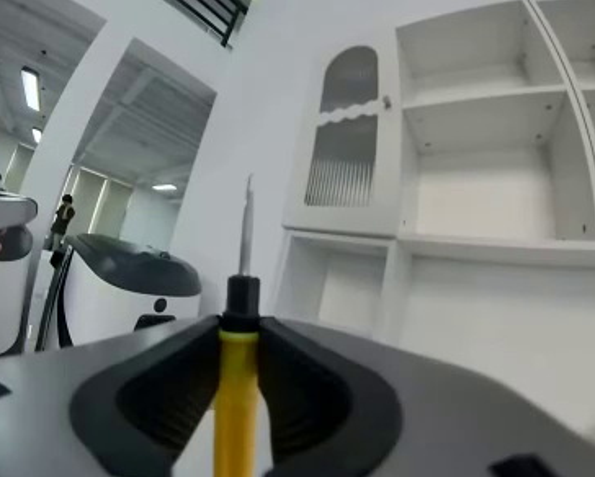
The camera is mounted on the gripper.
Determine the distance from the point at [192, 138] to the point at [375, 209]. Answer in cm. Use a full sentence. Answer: The Euclidean distance from the point at [192, 138] to the point at [375, 209] measures 332.8 centimeters.
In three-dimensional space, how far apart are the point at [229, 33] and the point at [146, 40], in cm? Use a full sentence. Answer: The actual distance between the point at [229, 33] and the point at [146, 40] is close to 105.1 centimeters.
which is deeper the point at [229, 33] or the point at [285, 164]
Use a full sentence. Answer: Between the point at [229, 33] and the point at [285, 164], the object deeper in the scene is the point at [229, 33].
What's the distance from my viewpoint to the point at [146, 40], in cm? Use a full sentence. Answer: Relative to the camera, the point at [146, 40] sits at a depth of 111.1 centimeters.
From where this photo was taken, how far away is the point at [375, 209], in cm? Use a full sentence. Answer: The range from the camera to the point at [375, 209] is 53.7 centimeters.
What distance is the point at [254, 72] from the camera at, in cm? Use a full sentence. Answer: In this image, the depth of the point at [254, 72] is roughly 141.7 centimeters.
